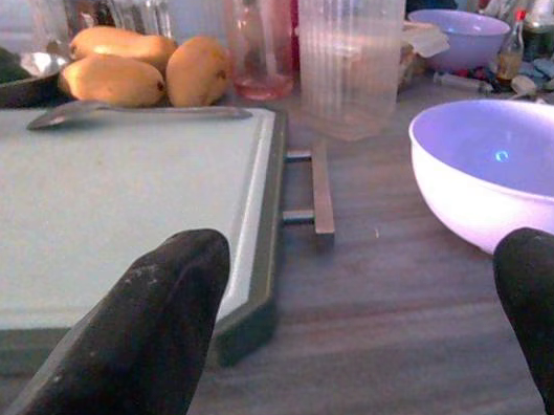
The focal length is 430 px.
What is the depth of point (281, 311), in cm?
20.6
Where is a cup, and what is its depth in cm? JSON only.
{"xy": [350, 17], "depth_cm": 32.8}
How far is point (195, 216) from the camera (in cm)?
23.9
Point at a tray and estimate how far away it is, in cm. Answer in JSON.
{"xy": [96, 190], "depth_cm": 26.1}
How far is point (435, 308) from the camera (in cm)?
21.2
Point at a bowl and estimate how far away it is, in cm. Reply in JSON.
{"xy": [502, 167], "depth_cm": 28.7}
